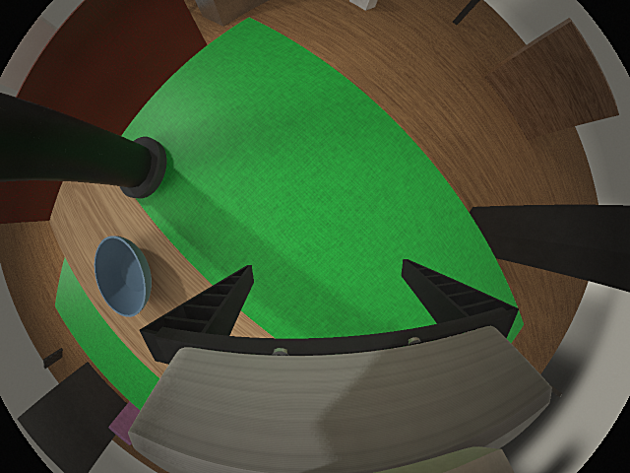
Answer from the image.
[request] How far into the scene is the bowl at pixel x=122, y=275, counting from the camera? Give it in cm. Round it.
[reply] roughly 25 centimetres
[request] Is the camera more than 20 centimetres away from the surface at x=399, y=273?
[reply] yes
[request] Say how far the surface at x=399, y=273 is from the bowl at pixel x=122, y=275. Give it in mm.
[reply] roughly 422 millimetres
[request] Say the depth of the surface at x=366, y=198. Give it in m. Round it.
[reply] roughly 0.27 metres
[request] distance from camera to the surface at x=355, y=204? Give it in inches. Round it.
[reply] roughly 11 inches
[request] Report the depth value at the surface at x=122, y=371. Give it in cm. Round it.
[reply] roughly 27 centimetres
